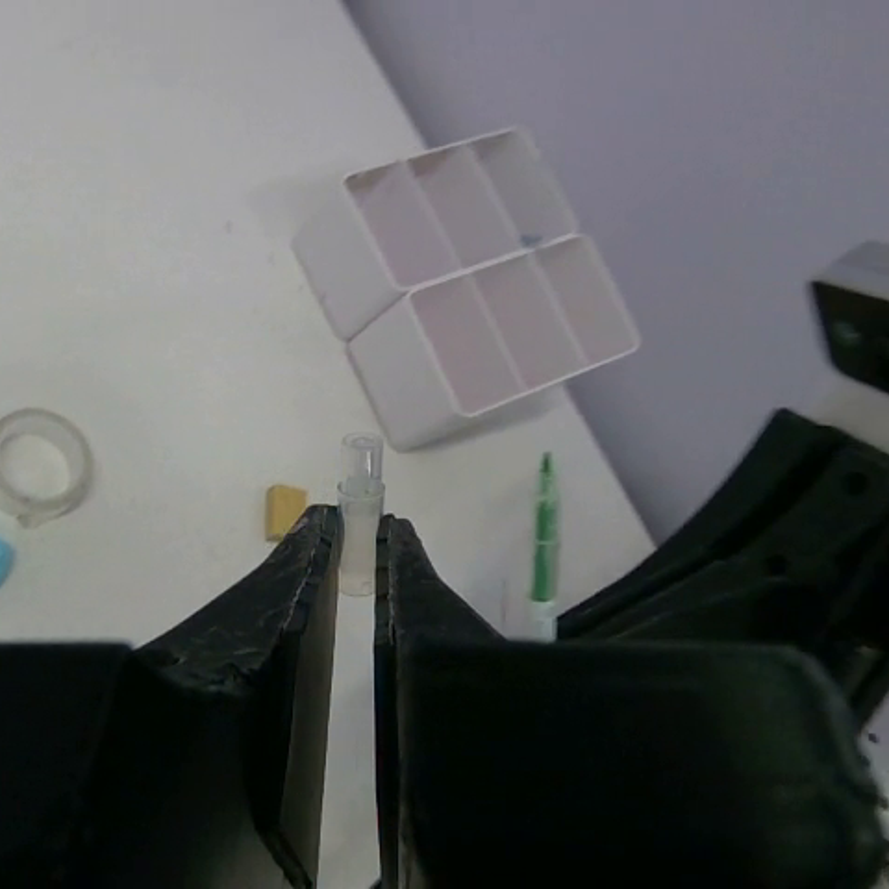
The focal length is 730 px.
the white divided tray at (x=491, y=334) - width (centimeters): 9.3
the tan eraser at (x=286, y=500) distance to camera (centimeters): 43.4
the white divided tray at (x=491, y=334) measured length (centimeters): 19.8
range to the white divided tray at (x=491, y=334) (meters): 0.497
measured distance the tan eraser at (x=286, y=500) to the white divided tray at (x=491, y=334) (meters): 0.182
